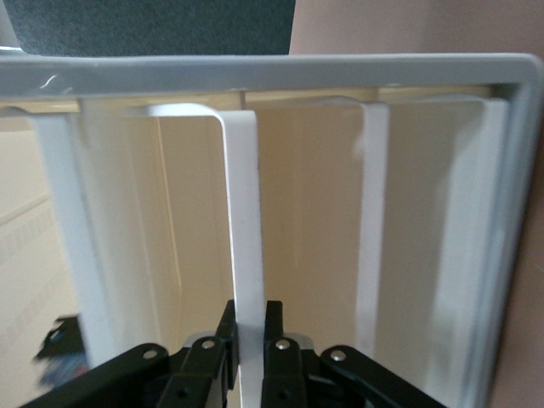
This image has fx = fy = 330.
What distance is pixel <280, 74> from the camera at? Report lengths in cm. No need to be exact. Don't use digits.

thirteen centimetres

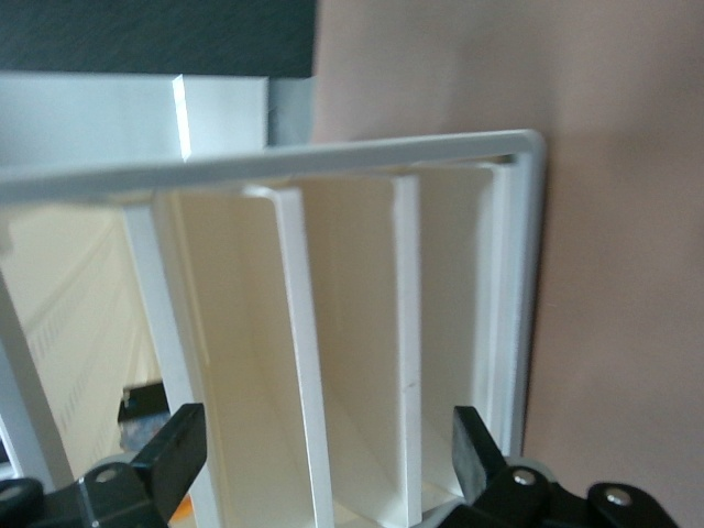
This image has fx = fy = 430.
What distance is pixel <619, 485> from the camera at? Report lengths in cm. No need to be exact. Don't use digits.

ten centimetres

